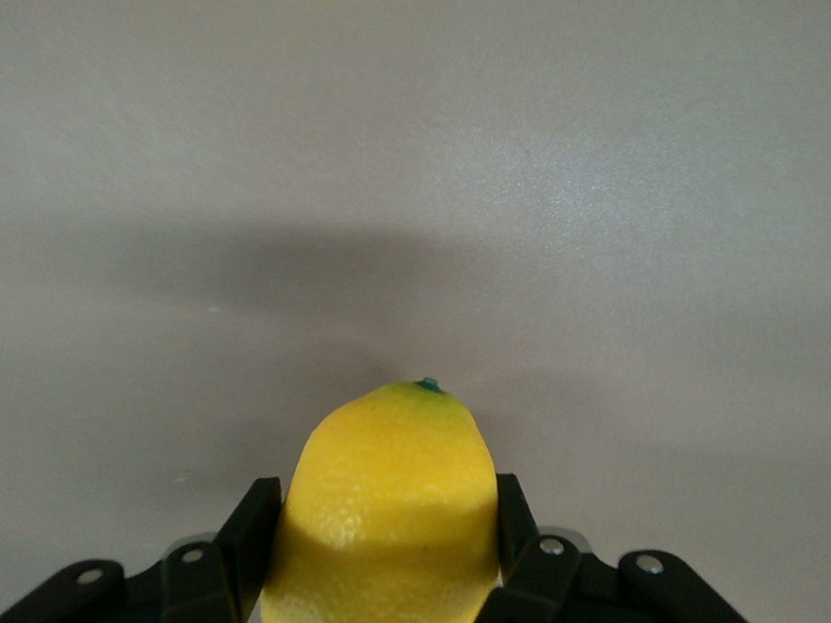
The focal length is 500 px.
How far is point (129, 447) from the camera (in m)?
0.224
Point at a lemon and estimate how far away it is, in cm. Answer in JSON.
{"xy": [384, 539], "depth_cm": 11.6}
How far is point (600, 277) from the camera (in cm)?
19.7
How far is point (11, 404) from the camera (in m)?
0.225
